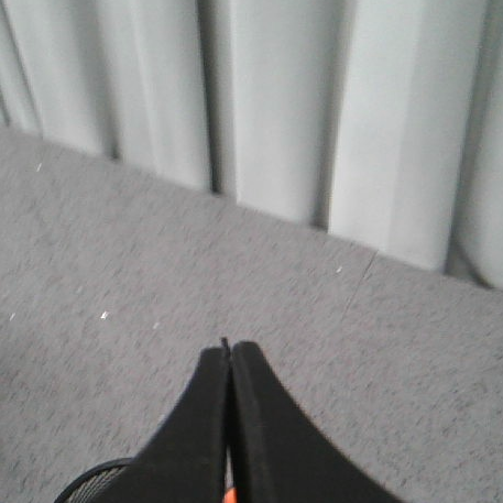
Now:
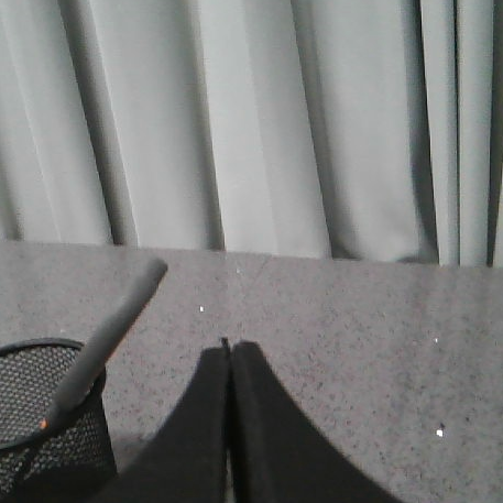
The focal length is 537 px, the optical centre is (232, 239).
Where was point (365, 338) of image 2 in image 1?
[464, 415]
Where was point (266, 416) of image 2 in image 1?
on the gripper
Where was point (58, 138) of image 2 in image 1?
[169, 76]
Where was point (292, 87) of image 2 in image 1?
[456, 88]
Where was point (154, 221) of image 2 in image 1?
[258, 181]
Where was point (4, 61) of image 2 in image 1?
out of view
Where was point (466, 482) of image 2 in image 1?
out of view
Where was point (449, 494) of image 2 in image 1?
out of view
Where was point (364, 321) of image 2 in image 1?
[466, 389]
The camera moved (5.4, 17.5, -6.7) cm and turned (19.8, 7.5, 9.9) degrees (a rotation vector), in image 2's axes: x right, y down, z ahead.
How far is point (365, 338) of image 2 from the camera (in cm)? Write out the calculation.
Same point in image 1: (464, 415)
Lens distortion: small
Without the rotation = (464, 415) rotated by (-19.8, -7.5, -9.9) degrees = (464, 592)
Parallax in y = 592 - 338 = 254 px
Pixels from centre = 592 - 239 = 353 px
Depth = (focal length · move down - pixels from centre · move ahead) / parallax = (537 · 17.5 - 353 · (-6.7)) / 254 = (9397.5 - (-2365.1)) / 254 = 11762.6 / 254 = 46.3 cm
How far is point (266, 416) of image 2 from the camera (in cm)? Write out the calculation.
Same point in image 1: it moves with the camera, so can't triangulate
Estimated depth ≈ 8.3 cm
